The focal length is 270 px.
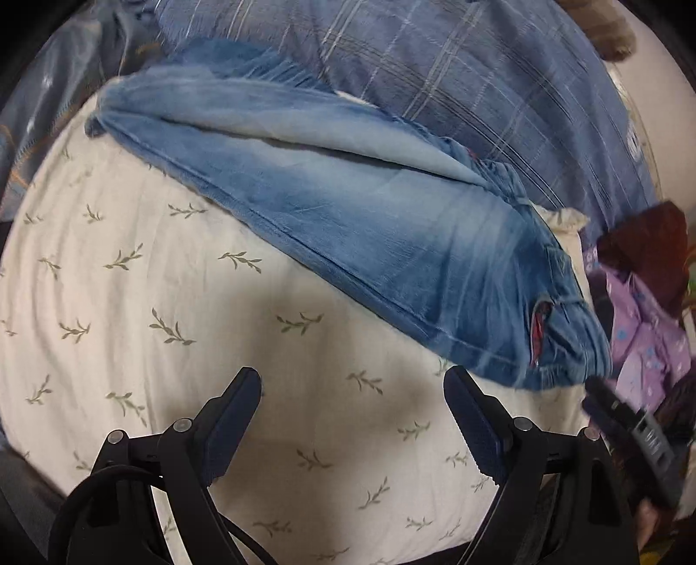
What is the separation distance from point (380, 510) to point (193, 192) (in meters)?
0.298

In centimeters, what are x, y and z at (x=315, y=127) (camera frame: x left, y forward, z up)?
(3.1, 22.6, 16.1)

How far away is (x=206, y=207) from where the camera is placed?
19.4 cm

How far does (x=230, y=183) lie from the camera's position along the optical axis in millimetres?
193

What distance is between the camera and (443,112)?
1.150 feet

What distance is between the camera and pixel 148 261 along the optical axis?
16.0 cm

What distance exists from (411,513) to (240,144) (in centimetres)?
35.4

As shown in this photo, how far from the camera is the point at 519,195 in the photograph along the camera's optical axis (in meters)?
0.349

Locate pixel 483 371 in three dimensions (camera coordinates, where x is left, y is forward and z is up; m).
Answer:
(-0.133, 0.232, -0.077)

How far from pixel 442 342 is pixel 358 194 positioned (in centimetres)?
15.1

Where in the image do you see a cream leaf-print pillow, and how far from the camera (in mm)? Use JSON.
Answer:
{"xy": [174, 348], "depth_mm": 148}

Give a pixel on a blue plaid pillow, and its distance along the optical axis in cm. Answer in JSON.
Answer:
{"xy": [435, 74], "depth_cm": 30.3}

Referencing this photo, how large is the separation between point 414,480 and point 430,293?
0.522 feet

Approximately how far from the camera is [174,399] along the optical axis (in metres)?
0.134

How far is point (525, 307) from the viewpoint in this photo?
0.821 feet

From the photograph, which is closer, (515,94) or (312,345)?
(312,345)

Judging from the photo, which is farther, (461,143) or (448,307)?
(461,143)

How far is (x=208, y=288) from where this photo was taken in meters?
0.174
